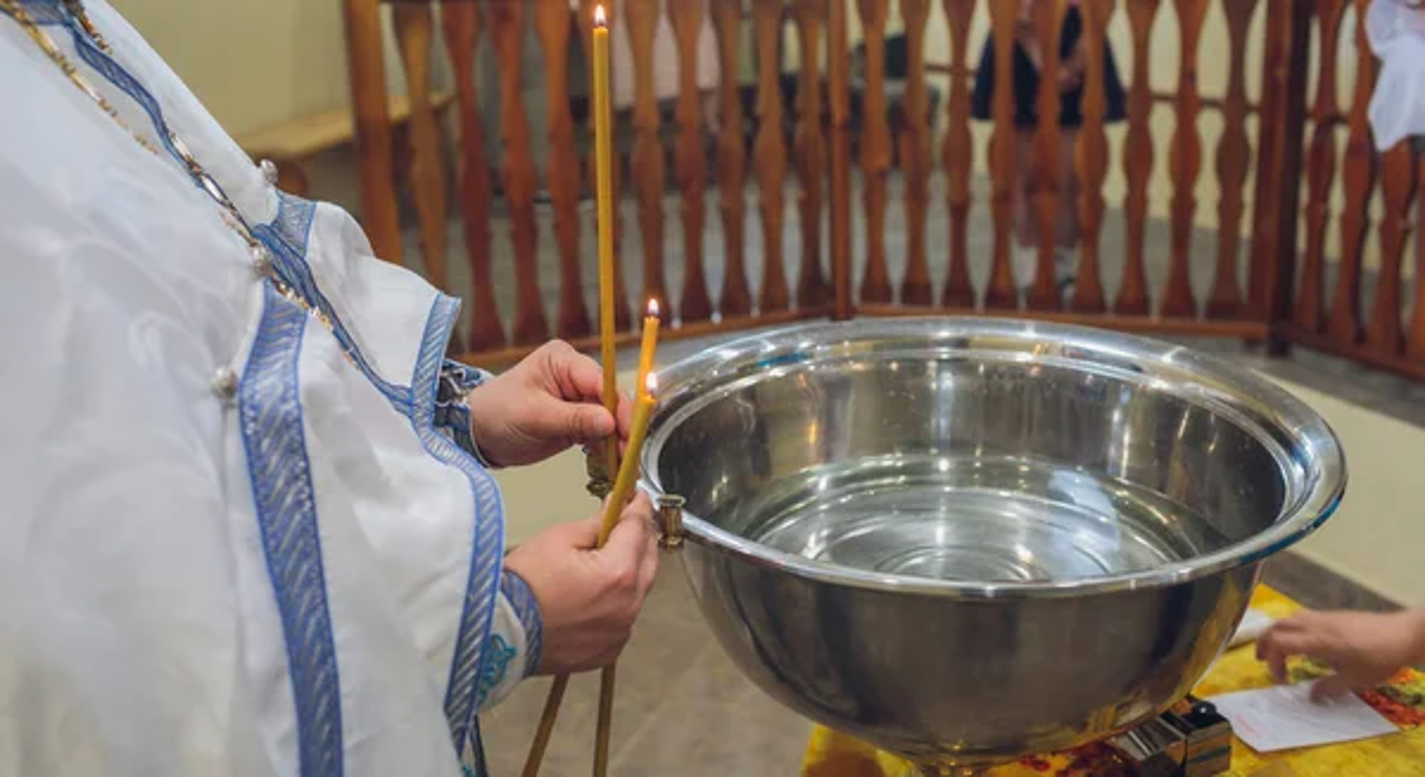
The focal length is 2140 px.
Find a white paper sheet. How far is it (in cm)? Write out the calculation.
Pixel: (1297, 718)
Edge pixels: (1207, 699), (1397, 730)
Size in the image = sqrt((1397 - 1207)^2 + (730 - 699)^2) = 193 px
Actual size ≈ 17.4 cm
Distance from the camera = focal length * actual size / size in the image = 2140 * 17.4 / 193 = 192.9 cm
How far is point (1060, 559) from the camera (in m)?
1.666
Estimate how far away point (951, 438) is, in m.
1.828
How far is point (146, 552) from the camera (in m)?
1.195
